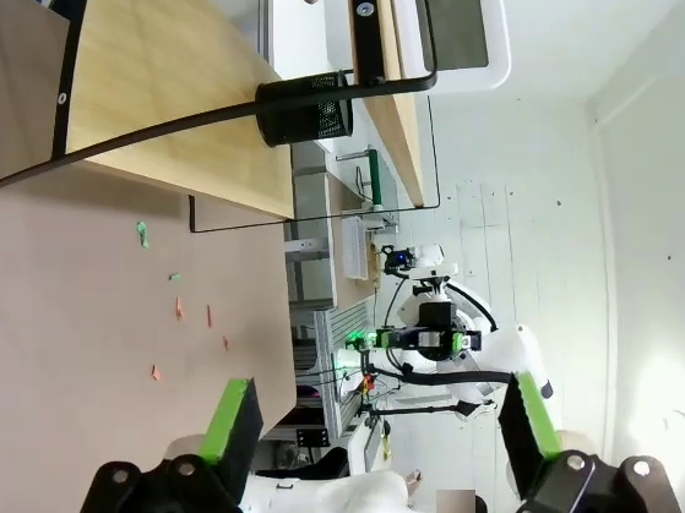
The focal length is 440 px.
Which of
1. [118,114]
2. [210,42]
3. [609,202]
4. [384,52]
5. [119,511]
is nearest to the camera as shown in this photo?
[119,511]

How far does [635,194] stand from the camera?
8.374 ft

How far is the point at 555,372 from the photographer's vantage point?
10.598ft

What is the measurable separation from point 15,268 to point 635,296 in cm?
336.4

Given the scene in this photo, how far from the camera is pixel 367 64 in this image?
176 mm

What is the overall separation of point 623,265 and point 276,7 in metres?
2.969

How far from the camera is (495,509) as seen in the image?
3.416 meters

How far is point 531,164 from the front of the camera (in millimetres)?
3273

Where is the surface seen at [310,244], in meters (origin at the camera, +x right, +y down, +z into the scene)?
(-0.141, -0.054, 1.956)

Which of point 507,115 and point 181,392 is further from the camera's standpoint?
point 507,115

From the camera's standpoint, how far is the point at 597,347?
311.2 centimetres

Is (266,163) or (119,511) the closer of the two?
(119,511)

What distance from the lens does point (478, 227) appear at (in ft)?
11.264

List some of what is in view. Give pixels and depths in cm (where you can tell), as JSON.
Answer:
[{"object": "shelf", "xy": [170, 69], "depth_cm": 32.0}, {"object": "cylinder", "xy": [303, 109]}]

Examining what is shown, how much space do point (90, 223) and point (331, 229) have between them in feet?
4.918

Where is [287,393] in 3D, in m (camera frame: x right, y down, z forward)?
(-0.123, 0.304, 0.949)

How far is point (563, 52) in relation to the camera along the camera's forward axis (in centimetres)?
231.7

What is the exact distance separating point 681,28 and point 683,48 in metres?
0.108
